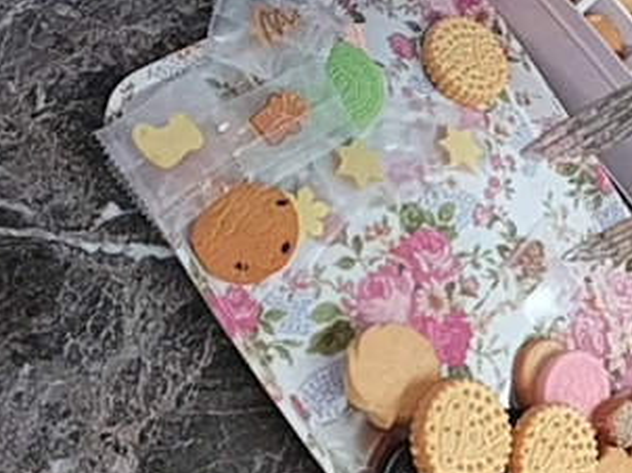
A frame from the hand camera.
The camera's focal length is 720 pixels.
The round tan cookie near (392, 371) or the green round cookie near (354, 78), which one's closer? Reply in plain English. Of the round tan cookie near (392, 371) and the green round cookie near (354, 78), the one nearer the lens is the round tan cookie.
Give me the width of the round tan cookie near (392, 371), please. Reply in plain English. Width-wise, the round tan cookie near (392, 371) comes in at 3.6 centimeters.
